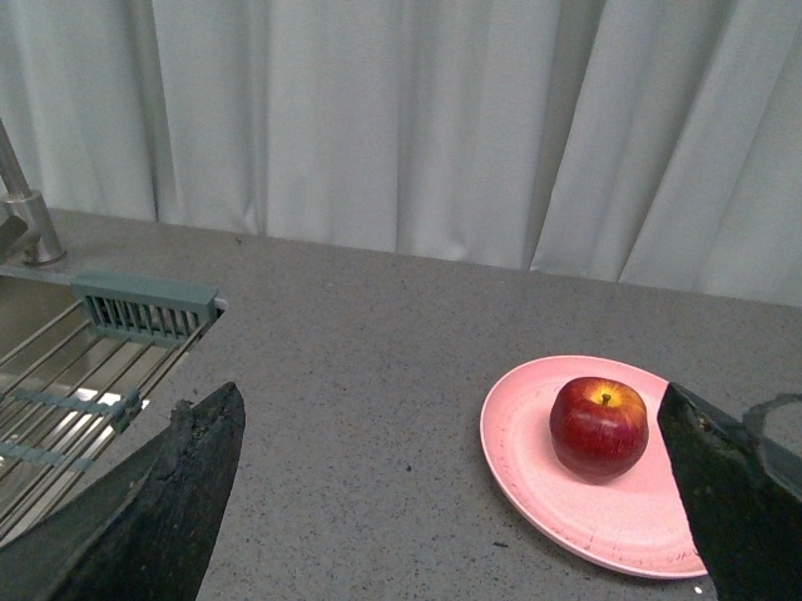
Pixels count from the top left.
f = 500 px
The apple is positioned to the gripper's right.
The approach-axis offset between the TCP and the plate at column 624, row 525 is 173 millimetres.
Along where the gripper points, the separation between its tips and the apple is 212 millimetres.
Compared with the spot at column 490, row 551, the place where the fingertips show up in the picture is higher.
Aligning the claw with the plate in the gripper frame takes 166 millimetres to the right and 277 millimetres down.
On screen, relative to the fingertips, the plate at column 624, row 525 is lower.
